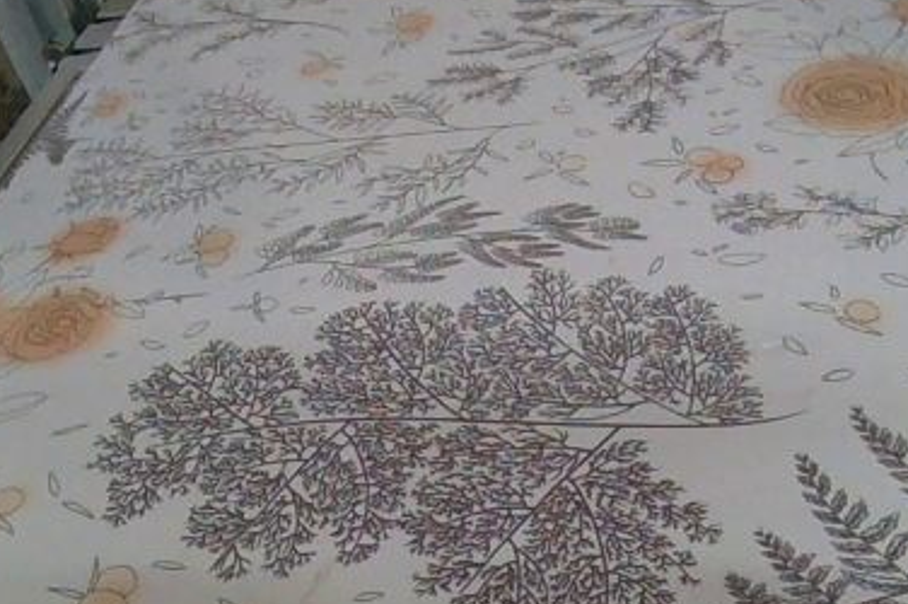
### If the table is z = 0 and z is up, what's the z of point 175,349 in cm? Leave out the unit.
0.0

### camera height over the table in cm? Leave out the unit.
16.4

